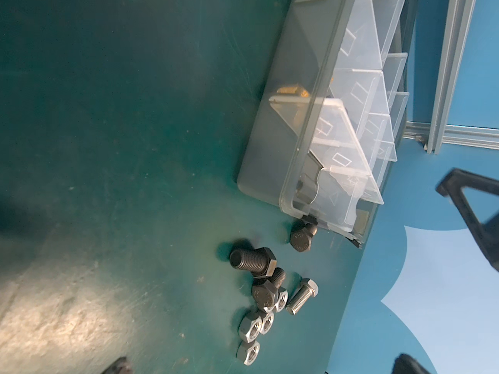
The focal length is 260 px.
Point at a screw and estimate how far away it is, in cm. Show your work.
Pixel: (308, 286)
Edge pixels: (293, 314), (313, 281)
Size in pixels = √((313 - 293)² + (314 - 281)²) = 39 px
Physical size ≈ 4.9 cm
Distance from the camera = focal length × physical size / size in pixels = 260 × 4.9 / 39 = 32.7 cm
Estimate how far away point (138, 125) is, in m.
0.119
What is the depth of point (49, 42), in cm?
8.7
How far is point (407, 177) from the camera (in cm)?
69.1
